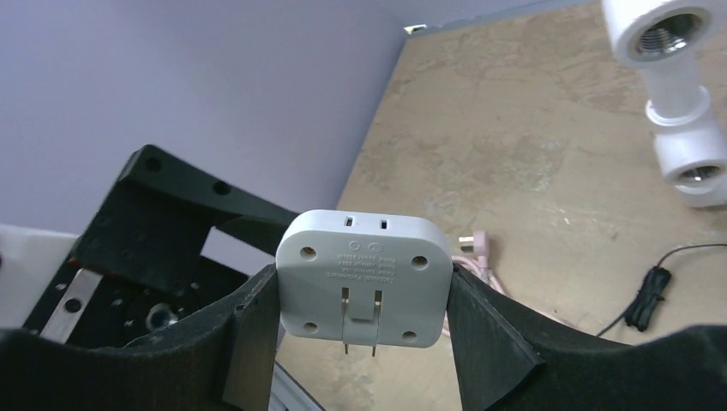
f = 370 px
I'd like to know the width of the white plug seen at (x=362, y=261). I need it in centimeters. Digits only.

6.1

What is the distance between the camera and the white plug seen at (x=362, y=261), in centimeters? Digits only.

13.0

